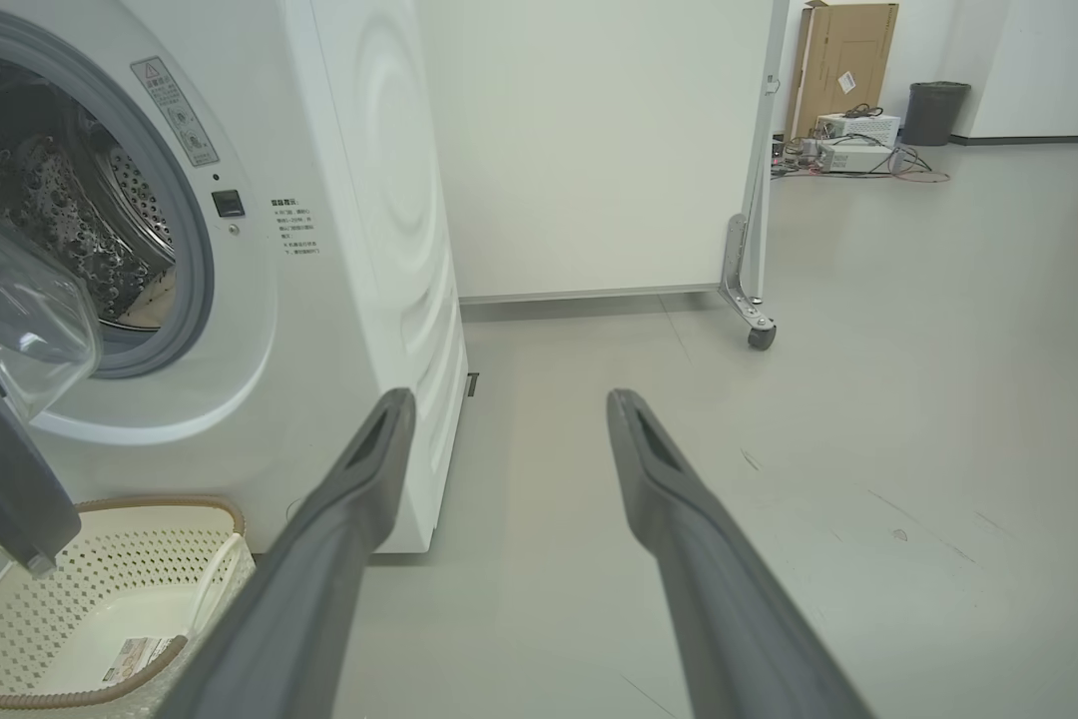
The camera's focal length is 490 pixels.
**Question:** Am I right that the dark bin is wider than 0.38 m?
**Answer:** No

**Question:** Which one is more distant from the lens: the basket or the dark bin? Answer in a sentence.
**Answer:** The dark bin is further away.

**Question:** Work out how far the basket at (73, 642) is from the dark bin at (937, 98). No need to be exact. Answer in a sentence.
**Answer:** It's about 3.6 m.

